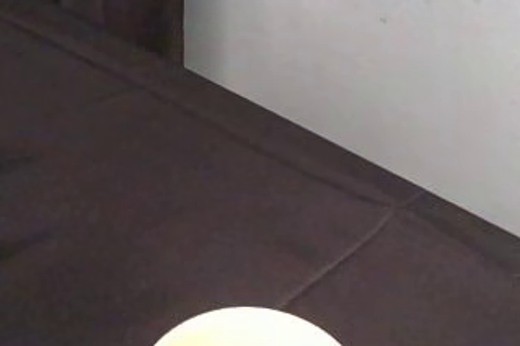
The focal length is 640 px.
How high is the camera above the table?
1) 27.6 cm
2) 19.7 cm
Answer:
1)
